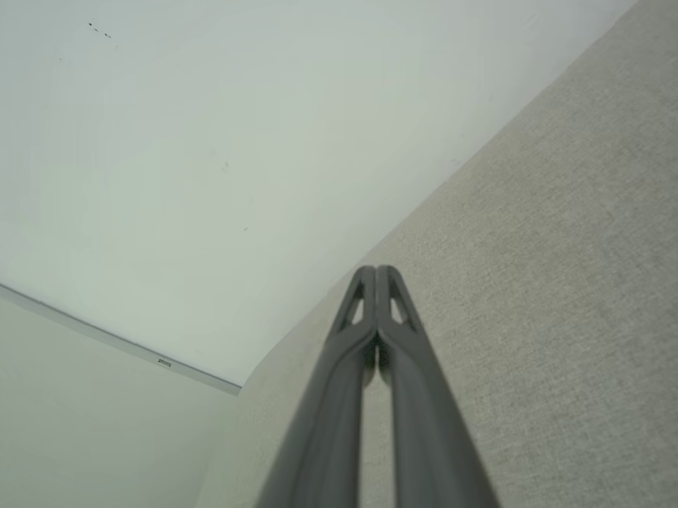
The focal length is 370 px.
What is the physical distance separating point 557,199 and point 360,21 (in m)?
0.41

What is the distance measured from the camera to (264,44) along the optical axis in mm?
546

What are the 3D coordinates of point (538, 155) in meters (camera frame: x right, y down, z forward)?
(0.171, -0.085, 0.297)

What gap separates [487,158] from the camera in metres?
0.37

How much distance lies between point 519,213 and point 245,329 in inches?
32.67

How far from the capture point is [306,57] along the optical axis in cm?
54.7

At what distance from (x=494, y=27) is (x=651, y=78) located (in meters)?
0.31

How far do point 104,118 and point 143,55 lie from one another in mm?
136

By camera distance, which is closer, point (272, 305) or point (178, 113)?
point (178, 113)

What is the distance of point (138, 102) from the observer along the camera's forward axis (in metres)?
0.63

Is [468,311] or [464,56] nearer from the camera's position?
[468,311]

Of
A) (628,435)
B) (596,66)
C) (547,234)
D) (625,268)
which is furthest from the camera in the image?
(596,66)

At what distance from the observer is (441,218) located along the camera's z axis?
0.39 metres

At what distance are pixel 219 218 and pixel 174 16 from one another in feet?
1.15

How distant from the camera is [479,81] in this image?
20.60 inches

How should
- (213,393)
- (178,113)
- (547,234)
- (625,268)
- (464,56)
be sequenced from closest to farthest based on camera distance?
(625,268), (547,234), (464,56), (178,113), (213,393)

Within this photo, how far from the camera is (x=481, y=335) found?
243 millimetres

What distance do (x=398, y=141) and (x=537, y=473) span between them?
52.5 cm

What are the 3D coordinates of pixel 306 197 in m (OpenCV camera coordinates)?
(-0.060, -0.107, 0.697)

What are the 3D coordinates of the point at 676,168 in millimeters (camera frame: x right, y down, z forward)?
(186, -47, 180)

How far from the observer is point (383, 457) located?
0.27 meters

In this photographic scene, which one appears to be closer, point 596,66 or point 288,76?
point 596,66

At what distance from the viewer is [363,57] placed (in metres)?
0.53
